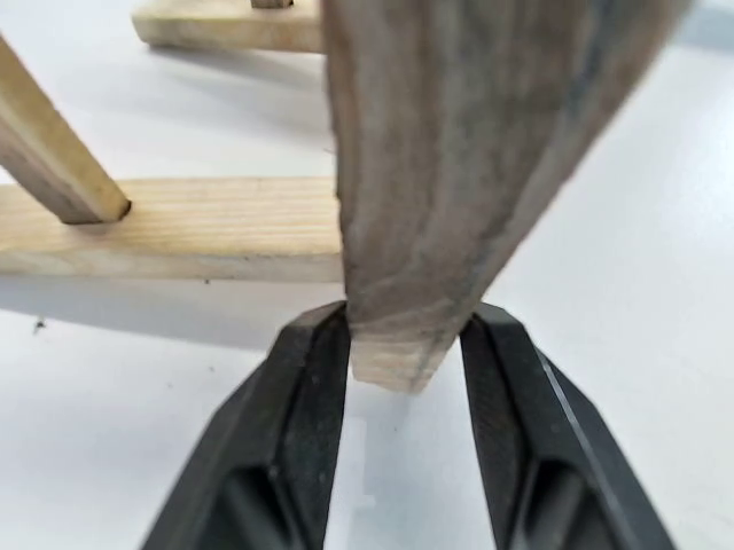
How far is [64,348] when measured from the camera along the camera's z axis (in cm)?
14.8

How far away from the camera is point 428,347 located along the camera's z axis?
9.0cm

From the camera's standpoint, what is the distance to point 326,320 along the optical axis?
2.97 inches

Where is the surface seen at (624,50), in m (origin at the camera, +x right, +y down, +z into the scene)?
(0.027, -0.027, 0.038)

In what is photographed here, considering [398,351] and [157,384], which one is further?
[157,384]

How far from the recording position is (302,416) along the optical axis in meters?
0.06

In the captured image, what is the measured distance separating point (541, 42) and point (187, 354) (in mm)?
155

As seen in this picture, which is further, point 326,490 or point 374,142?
point 326,490

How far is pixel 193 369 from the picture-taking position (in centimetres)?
14.3

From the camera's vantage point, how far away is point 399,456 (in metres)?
0.12

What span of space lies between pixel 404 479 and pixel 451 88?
0.12 meters

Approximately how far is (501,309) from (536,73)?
49 millimetres

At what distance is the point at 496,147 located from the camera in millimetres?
46

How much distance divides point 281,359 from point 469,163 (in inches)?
1.85

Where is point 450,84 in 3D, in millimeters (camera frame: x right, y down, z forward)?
(8, -25, 41)

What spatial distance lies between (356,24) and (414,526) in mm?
132

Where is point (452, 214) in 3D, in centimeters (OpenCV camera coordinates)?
(1.1, -1.2, 5.4)

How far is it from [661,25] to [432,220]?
0.03 meters

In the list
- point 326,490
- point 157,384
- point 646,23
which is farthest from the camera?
point 157,384

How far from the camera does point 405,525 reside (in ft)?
0.38

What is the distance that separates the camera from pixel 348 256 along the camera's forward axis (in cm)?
6.5

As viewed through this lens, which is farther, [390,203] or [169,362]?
[169,362]

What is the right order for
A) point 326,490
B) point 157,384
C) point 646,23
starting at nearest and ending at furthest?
point 646,23 → point 326,490 → point 157,384
